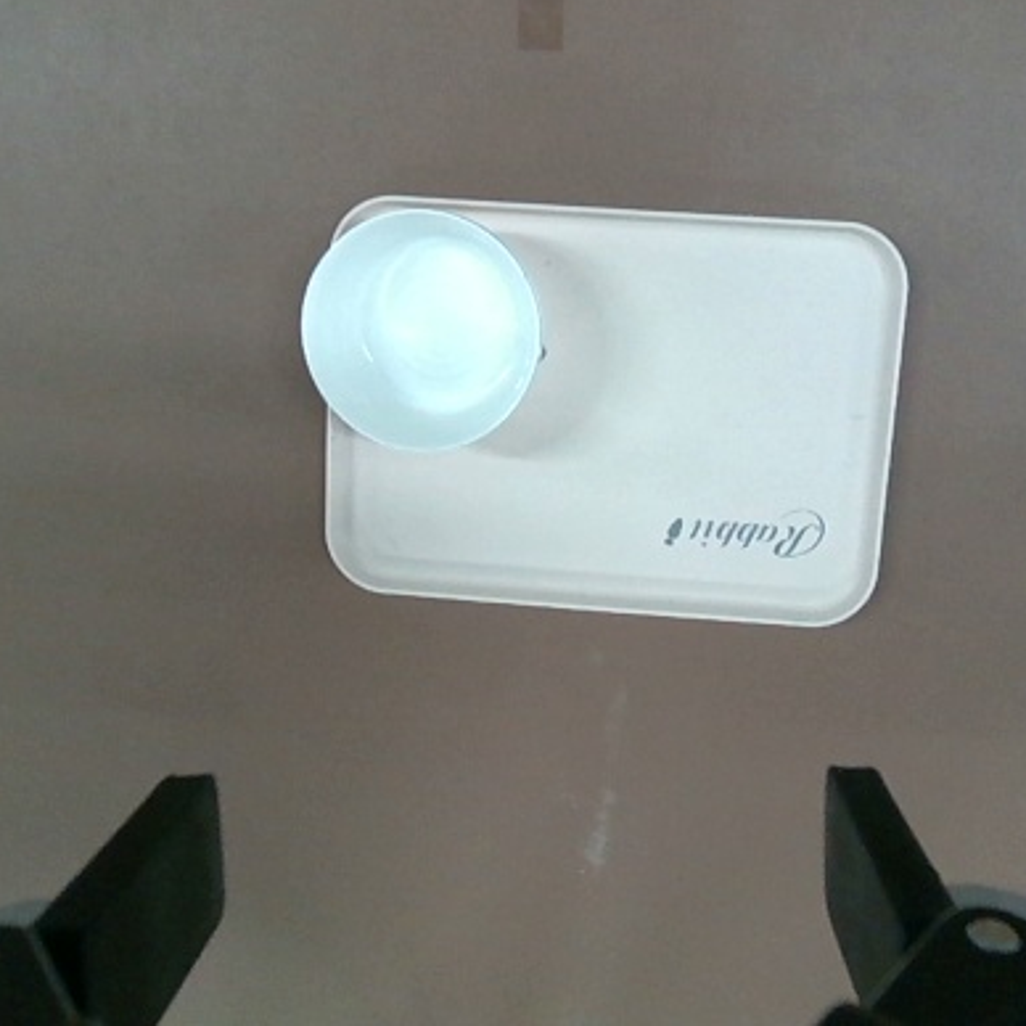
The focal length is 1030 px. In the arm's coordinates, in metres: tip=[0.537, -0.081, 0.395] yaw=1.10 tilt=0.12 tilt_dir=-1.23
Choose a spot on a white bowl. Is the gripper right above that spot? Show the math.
White bowl: at (421, 345)
Going straight down, the gripper lands at: (634, 388)
Offset right in the picture ≈ -0.112 m
Offset up in the picture ≈ 0.027 m
Picture right, in the arm's axes = (cos(yaw), sin(yaw)) = (cos(1.10), sin(1.10)) = (0.454, 0.891)
Picture up, in the arm's axes = (-sin(yaw), cos(yaw)) = (-0.891, 0.454)
Move = offset right × picture right + offset up × picture up = -0.112 × (0.454, 0.891) + 0.027 × (-0.891, 0.454) = (-0.075, -0.088) m
Target = tip + move = (0.537, -0.081) + (-0.075, -0.088) = (0.462, -0.169) m
Length of the move = √((-0.075)² + (-0.088)²) = 0.116 m
Lined up (within 0.02 m)? 0.116 ≥ 0.02, so no
